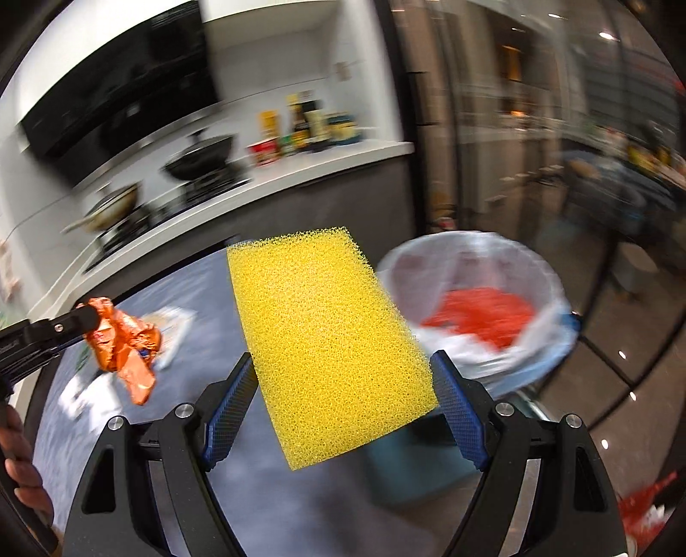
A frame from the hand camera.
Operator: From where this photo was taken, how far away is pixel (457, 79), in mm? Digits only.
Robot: 519
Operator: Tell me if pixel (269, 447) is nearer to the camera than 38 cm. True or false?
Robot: true
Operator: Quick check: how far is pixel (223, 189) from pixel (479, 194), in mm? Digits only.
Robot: 832
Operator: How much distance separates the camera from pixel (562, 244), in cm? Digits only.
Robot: 47.6
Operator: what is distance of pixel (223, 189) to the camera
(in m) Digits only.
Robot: 0.788
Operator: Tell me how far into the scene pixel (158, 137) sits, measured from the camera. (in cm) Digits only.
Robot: 84.6
